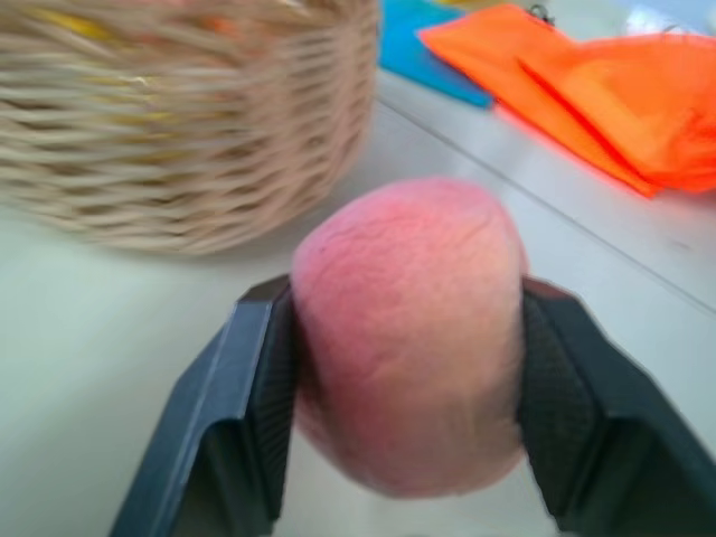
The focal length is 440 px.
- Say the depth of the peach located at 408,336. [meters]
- About 0.073m
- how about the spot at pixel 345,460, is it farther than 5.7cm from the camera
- Yes
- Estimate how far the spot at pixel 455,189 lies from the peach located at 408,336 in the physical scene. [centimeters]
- About 3.4cm
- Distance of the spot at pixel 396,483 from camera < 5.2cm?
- No
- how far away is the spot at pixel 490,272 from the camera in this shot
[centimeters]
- About 7.7cm
